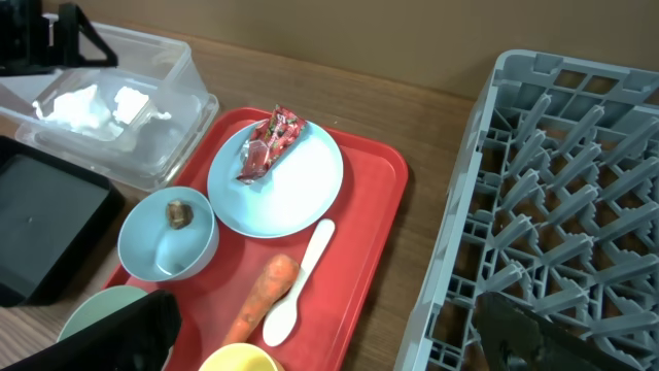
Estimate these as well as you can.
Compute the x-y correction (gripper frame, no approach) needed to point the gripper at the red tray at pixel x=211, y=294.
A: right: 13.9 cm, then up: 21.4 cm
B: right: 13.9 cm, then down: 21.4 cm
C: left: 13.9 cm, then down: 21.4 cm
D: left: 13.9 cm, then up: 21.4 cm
C
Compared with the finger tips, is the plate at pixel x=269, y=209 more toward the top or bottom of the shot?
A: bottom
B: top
B
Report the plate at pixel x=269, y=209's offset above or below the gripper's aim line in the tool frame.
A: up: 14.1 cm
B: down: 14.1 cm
B
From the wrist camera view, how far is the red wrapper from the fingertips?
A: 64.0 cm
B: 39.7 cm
B
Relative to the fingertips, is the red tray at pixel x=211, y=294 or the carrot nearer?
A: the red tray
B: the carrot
B
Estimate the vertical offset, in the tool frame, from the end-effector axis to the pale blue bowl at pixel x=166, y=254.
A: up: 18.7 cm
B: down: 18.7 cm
B
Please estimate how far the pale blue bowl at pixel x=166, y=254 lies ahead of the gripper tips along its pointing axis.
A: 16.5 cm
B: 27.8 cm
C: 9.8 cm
B
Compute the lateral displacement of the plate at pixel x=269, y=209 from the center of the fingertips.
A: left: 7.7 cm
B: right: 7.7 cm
A
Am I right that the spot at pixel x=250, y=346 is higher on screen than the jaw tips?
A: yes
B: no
B
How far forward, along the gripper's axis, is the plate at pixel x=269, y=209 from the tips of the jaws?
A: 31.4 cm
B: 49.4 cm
A
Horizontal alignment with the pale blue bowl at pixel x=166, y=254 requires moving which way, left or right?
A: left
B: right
A
